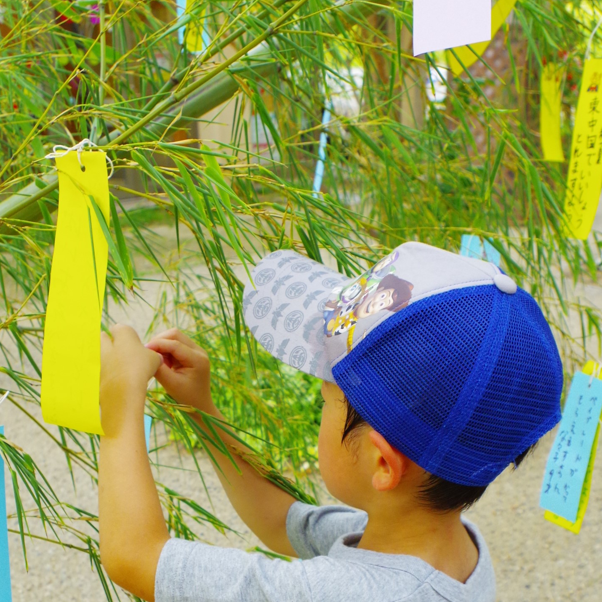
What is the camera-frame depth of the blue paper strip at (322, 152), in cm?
132.0
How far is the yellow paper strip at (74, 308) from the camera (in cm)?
60.1
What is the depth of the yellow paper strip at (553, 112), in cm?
130.6
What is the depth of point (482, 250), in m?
1.447
